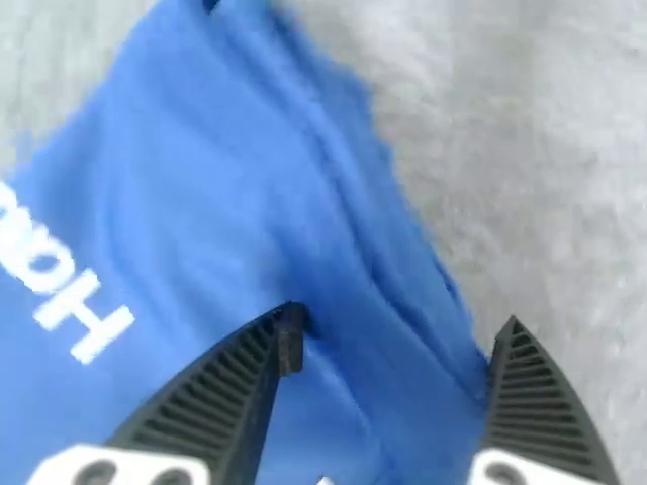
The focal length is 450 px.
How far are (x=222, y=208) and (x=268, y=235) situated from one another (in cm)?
1.5

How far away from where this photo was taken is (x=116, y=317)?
0.136 meters

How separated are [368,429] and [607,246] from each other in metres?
0.102

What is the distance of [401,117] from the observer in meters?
0.151

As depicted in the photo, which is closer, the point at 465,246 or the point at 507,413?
the point at 507,413

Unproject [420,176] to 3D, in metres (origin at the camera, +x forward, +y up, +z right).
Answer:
(0.152, 0.022, 0.029)

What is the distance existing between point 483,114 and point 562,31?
40 mm

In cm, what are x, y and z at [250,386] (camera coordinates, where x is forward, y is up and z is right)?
(9.8, -3.1, -1.8)

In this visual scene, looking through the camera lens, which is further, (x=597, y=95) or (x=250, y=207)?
(x=597, y=95)

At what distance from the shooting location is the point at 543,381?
100mm

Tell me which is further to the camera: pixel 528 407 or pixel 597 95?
pixel 597 95

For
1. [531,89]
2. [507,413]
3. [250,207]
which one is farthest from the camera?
[531,89]

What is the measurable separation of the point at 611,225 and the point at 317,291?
105 millimetres

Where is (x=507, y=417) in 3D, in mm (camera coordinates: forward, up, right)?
(91, -35, 35)

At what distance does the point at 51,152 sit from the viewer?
0.422 feet

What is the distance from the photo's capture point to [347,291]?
0.129 m

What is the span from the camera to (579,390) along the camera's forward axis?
15.8 cm

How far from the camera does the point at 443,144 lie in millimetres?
153

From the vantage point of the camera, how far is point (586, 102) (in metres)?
0.156

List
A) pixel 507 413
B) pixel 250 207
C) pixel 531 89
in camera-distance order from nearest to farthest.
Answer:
pixel 507 413, pixel 250 207, pixel 531 89

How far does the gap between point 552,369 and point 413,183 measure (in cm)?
7.2

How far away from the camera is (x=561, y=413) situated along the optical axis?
0.091m

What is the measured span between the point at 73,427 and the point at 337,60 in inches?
5.50
